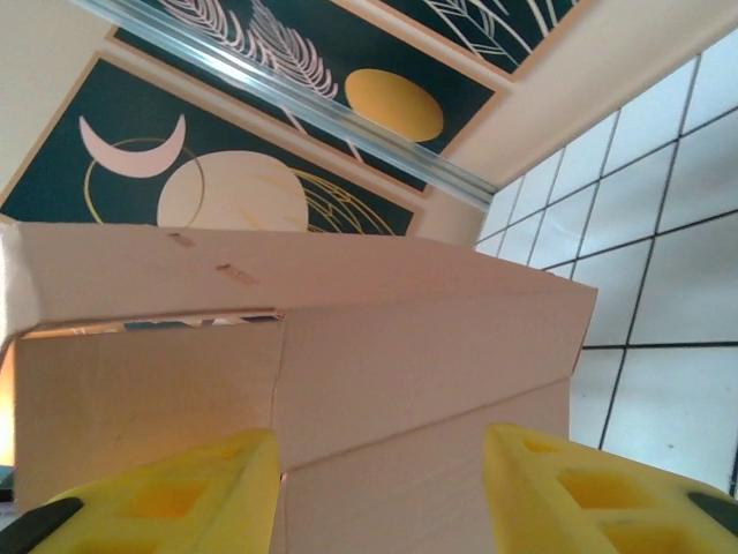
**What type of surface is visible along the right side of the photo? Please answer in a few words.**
White tiles with dark grout lines

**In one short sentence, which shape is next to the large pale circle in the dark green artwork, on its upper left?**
A pale pink crescent moon is next to the large pale circle, on its upper left.

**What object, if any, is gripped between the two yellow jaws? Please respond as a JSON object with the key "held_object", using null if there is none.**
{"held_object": null}

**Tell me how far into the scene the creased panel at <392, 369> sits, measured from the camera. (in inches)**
The creased panel at <392, 369> sits about 4.8 inches away.

